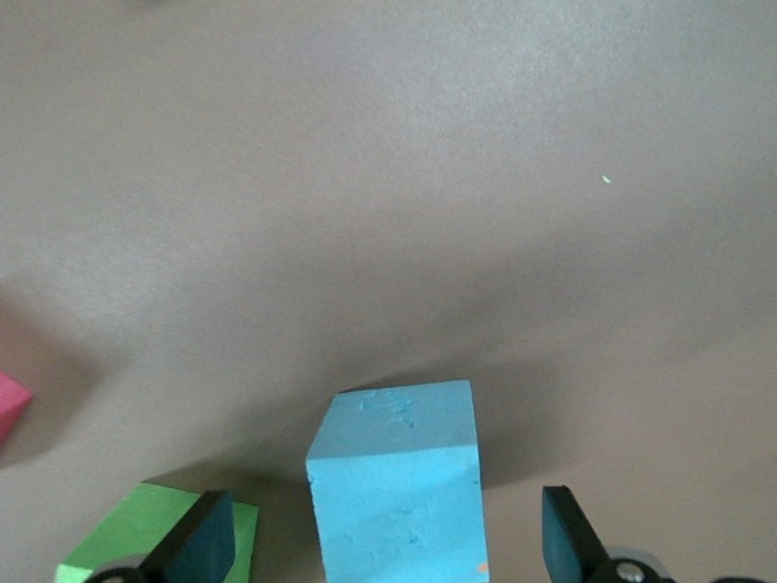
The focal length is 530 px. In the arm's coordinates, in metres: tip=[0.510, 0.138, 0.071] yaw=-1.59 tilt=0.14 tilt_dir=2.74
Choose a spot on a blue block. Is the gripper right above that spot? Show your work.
Blue block: at (391, 463)
Going straight down, the gripper lands at: (394, 459)
Gap right in the image ≈ -0.001 m
Gap up in the image ≈ -0.001 m
Image right, in the arm's axes = (cos(yaw), sin(yaw)) = (cos(-1.59), sin(-1.59)) = (-0.019, -1.000)
Image up, in the arm's axes = (-sin(yaw), cos(yaw)) = (1.000, -0.019)
Move = gap right * image right + gap up * image up = -0.001 * (-0.019, -1.000) + (-0.001) * (1.000, -0.019) = (-0.001, 0.001) m
New position = tip + move = (0.510, 0.138) + (-0.001, 0.001) = (0.509, 0.139) m
Distance to move = sqrt((-0.001)^2 + 0.001^2) = 0.001 m
Lined up (within 0.02 m)? 0.001 < 0.02, so yes
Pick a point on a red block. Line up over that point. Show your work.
Red block: at (8, 396)
Going straight down, the gripper lands at: (394, 459)
Gap right in the image ≈ -0.180 m
Gap up in the image ≈ 0.002 m
Image right, in the arm's axes = (cos(yaw), sin(yaw)) = (cos(-1.59), sin(-1.59)) = (-0.019, -1.000)
Image up, in the arm's axes = (-sin(yaw), cos(yaw)) = (1.000, -0.019)
Move = gap right * image right + gap up * image up = -0.180 * (-0.019, -1.000) + 0.002 * (1.000, -0.019) = (0.005, 0.180) m
New position = tip + move = (0.510, 0.138) + (0.005, 0.180) = (0.515, 0.318) m
Distance to move = sqrt(0.005^2 + 0.180^2) = 0.180 m
Lined up to begin with (within 0.02 m)? 0.180 >= 0.02, so no
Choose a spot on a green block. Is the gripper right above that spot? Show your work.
Green block: at (151, 510)
Going straight down, the gripper lands at: (394, 459)
Gap right in the image ≈ -0.117 m
Gap up in the image ≈ -0.050 m
Image right, in the arm's axes = (cos(yaw), sin(yaw)) = (cos(-1.59), sin(-1.59)) = (-0.019, -1.000)
Image up, in the arm's axes = (-sin(yaw), cos(yaw)) = (1.000, -0.019)
Move = gap right * image right + gap up * image up = -0.117 * (-0.019, -1.000) + (-0.050) * (1.000, -0.019) = (-0.048, 0.118) m
New position = tip + move = (0.510, 0.138) + (-0.048, 0.118) = (0.462, 0.256) m
Distance to move = sqrt((-0.048)^2 + 0.118^2) = 0.127 m
Lined up (within 0.02 m)? 0.127 >= 0.02, so no
